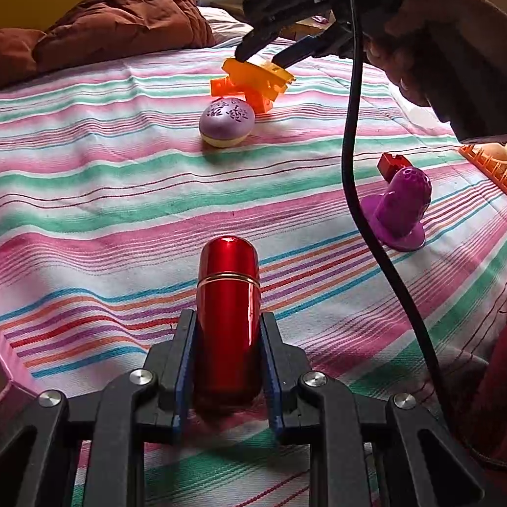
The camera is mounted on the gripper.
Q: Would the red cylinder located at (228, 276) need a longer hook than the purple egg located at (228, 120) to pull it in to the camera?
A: no
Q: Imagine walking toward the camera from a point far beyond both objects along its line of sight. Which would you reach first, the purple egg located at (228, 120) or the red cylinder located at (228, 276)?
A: the purple egg
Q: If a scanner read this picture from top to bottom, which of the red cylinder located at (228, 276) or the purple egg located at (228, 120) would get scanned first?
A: the purple egg
